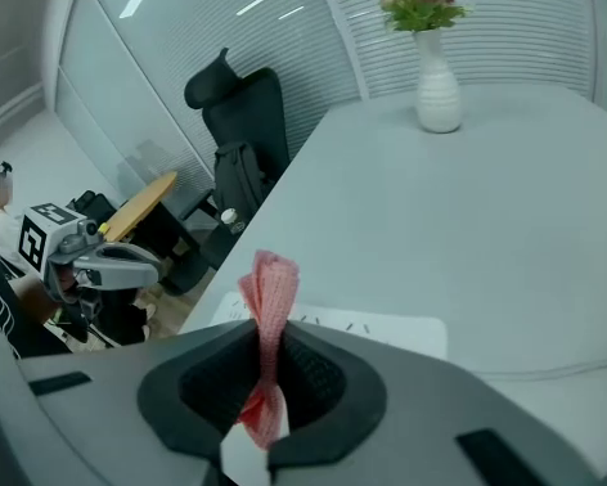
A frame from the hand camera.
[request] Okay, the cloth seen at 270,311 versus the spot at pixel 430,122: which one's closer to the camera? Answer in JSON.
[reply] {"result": "cloth seen at 270,311"}
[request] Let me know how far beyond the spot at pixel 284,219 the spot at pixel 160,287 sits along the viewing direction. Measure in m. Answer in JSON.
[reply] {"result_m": 1.321}
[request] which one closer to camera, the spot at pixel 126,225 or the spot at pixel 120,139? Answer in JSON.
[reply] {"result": "spot at pixel 126,225"}
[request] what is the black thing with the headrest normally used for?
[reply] sitting on
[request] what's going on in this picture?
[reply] a gripper is holding a bunched-up pink cloth over a pale table with a white flower vase, with an office chair and another gripper device off to the left.
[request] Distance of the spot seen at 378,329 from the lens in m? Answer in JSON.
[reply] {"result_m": 0.154}
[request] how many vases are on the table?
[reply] just one
